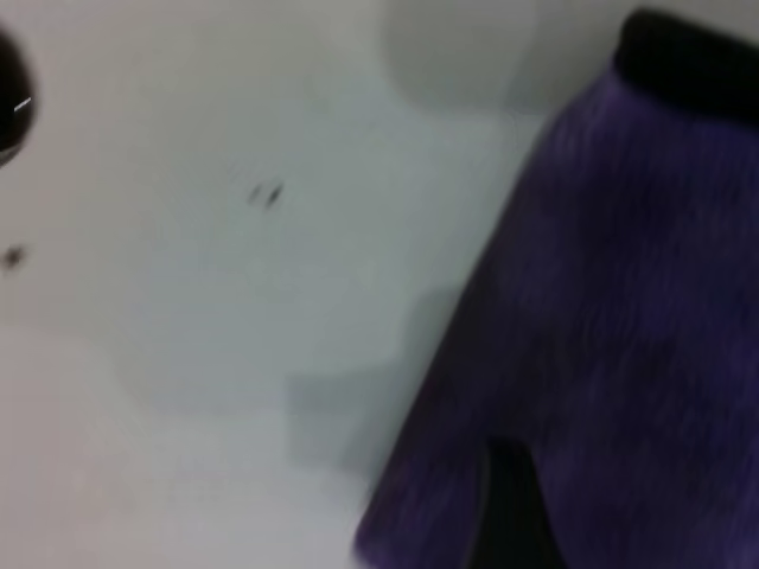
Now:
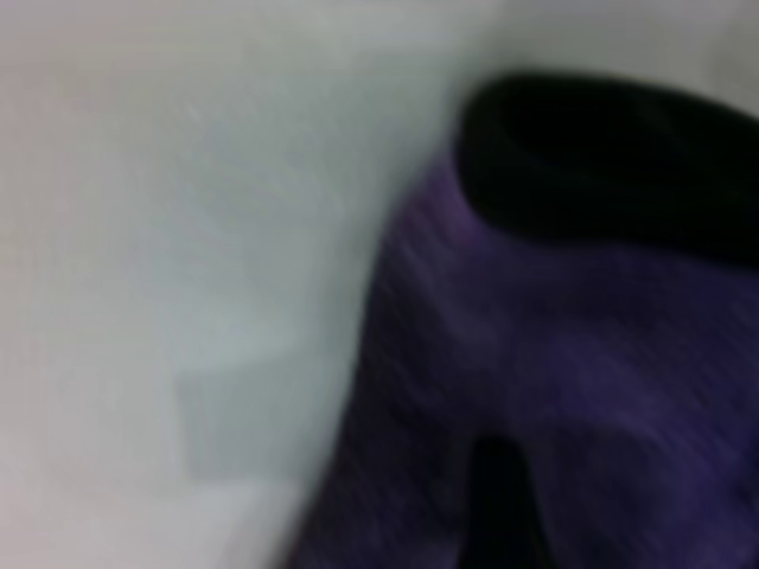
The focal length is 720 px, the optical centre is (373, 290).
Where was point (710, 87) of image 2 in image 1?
out of view
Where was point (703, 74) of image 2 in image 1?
out of view
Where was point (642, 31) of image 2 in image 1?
out of view
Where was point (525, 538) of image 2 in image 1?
on the gripper
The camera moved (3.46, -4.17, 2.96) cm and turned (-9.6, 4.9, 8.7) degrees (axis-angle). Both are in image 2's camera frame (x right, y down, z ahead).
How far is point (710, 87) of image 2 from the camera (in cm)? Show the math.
Match in image 1: out of view, so can't triangulate
Depth by eye: about 11.8 cm
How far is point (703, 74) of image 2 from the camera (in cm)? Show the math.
Match in image 1: out of view, so can't triangulate
Depth by eye: about 11.7 cm
